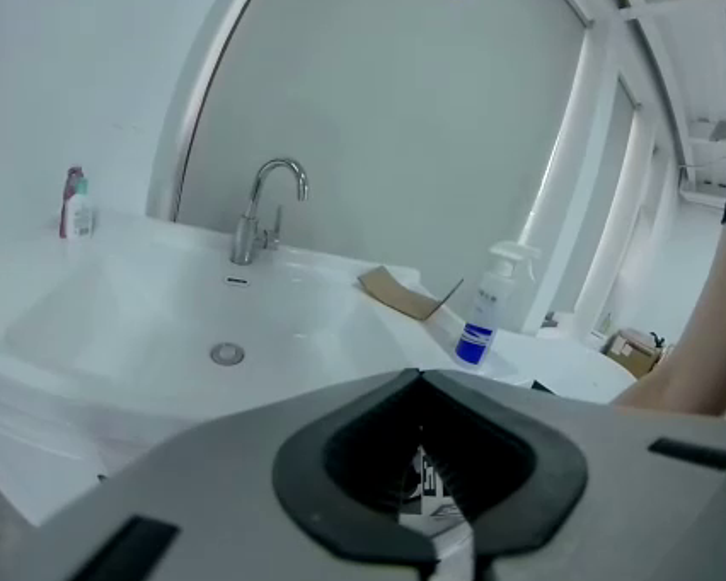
Prompt: Is the faucet at <244, 239> or is the spot at pixel <471, 67> the farther one from the camera?
Response: spot at pixel <471, 67>

Prompt: Would you say the spot at pixel <368, 326> is behind the spot at pixel <367, 167>, depth-wise, from the camera's view? (Y/N)
Response: N.

Prompt: Could you tell me how far apart the spot at pixel <559, 316> and the spot at pixel <311, 326> really are? In cm, please.
Response: 212.0

Prompt: What is the distance between the camera and the spot at pixel <527, 133>? In cm, please.
Response: 90.9

Prompt: Is the spot at pixel <311, 326> or the spot at pixel <559, 316> the nearer one?
Response: spot at pixel <311, 326>

Prompt: Tell me the distance between the camera and the spot at pixel <593, 276>. In cm, please.
Response: 166.3

